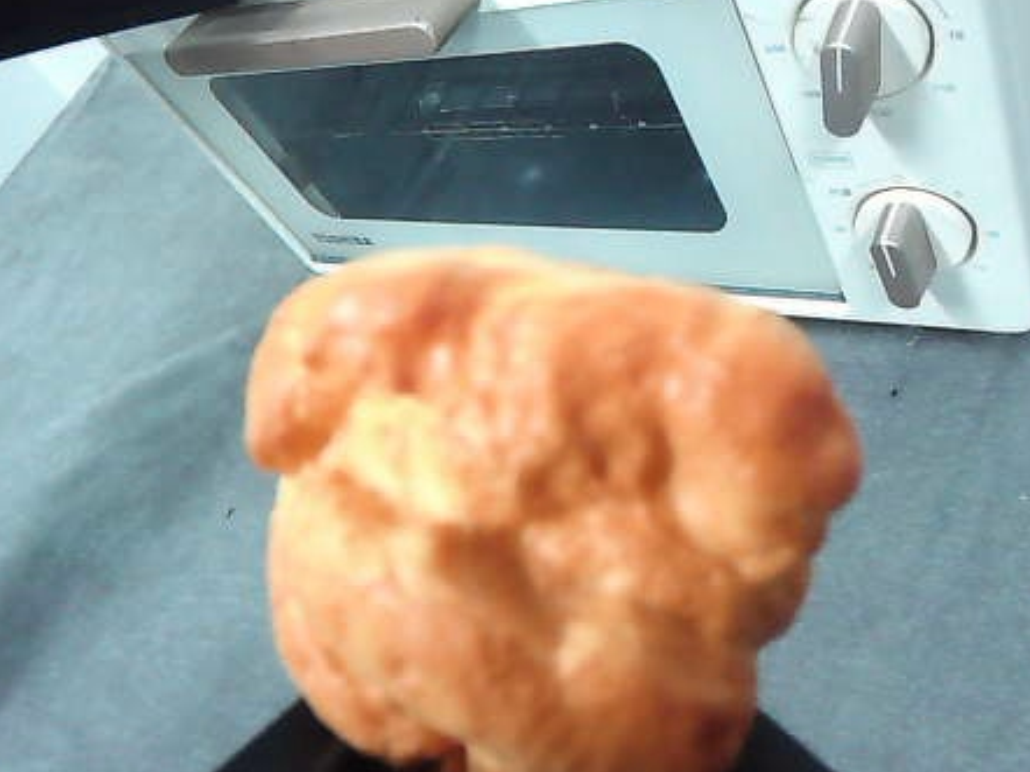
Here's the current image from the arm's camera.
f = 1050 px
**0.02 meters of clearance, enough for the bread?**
Nope

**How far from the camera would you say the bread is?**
Roughly 0.078 meters

